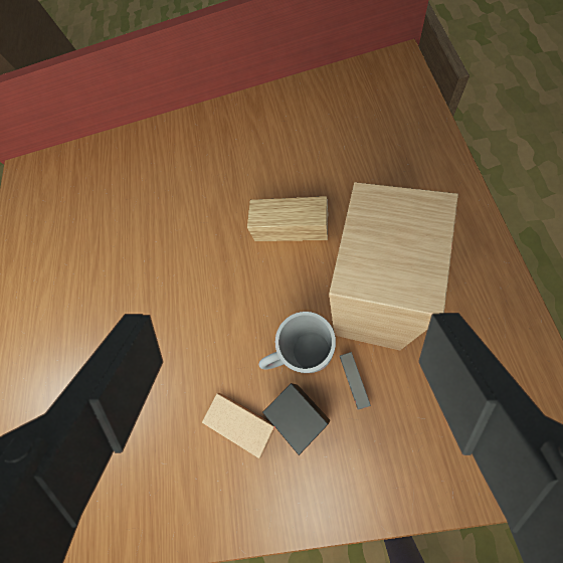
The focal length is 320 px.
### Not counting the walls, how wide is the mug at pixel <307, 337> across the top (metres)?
0.06

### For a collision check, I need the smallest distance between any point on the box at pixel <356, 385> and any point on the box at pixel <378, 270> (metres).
0.02

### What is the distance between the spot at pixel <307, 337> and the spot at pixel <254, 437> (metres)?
0.15

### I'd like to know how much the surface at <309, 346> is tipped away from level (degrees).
0

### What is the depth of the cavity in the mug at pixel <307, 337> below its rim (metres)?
0.09

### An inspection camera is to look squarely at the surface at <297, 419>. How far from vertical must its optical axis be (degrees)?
0

